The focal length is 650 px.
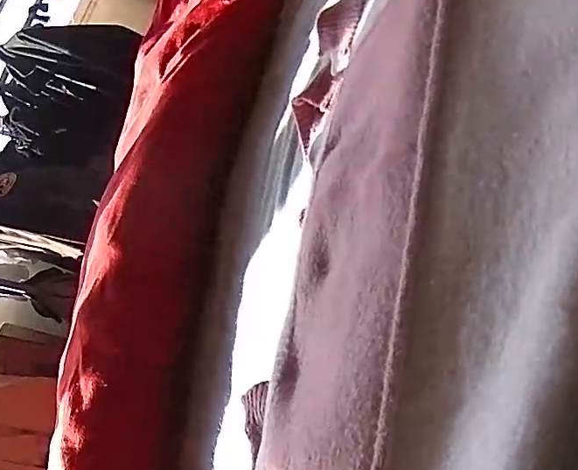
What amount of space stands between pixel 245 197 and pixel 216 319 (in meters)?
0.121

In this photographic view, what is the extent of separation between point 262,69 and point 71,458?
494mm

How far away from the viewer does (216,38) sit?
0.792 m

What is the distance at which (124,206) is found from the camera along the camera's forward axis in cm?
71.3

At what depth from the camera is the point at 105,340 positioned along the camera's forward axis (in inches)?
26.01

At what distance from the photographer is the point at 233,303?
54.7 cm

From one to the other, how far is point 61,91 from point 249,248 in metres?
1.639

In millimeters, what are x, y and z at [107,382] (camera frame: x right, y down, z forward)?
(-188, 142, 639)

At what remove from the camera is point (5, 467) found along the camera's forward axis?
62.18 inches

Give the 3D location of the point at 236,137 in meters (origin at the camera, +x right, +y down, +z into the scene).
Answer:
(-0.062, -0.114, 0.756)

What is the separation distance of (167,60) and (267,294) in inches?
22.48

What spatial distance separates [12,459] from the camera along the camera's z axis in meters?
1.587

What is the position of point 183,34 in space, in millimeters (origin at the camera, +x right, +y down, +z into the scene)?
(-153, -287, 889)

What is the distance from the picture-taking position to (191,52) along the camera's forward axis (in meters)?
0.797

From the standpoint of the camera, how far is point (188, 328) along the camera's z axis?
0.666 metres

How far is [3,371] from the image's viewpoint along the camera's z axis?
1.689 meters

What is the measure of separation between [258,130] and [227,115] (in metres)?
0.094
